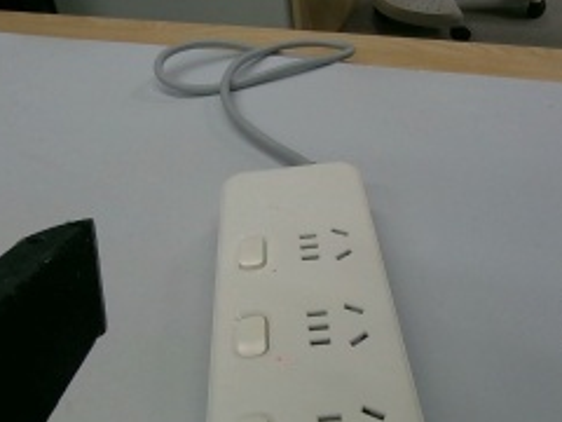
Which of the point at (24, 62) and the power strip seen at (307, 334) is the camera farther from? Answer: the point at (24, 62)
Which of the two, the point at (218, 57) or the point at (158, 249), is further from the camera? Answer: the point at (218, 57)
Tell me which of the point at (497, 228) and the point at (511, 383) is more distant from the lens. Answer: the point at (497, 228)
Say which is nearer to the lens: the point at (249, 76) or the point at (558, 123). Answer: the point at (558, 123)
How much distance lies between the power strip seen at (307, 334) and the point at (249, 76), point to point? A rough figure will do. Answer: 0.26 metres
